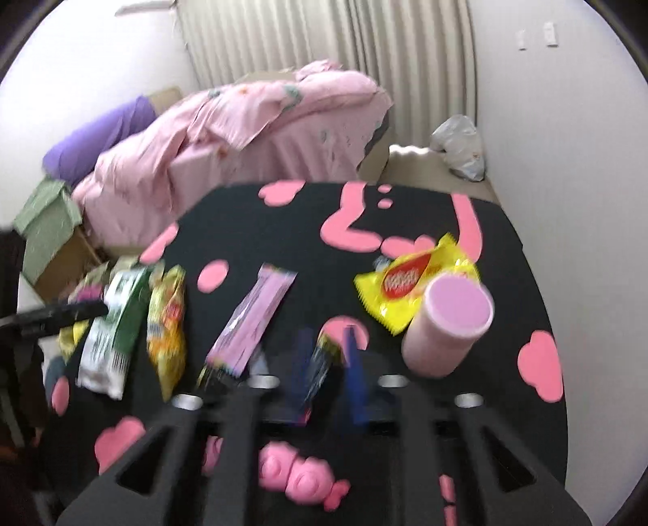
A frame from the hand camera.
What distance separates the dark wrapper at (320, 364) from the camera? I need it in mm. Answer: 161 mm
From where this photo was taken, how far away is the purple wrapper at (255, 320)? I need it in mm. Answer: 204 mm
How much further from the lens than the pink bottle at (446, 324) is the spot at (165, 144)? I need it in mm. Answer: 407 mm
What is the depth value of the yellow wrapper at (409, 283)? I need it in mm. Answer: 217 mm
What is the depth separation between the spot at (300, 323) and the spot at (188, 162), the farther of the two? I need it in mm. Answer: 320 mm
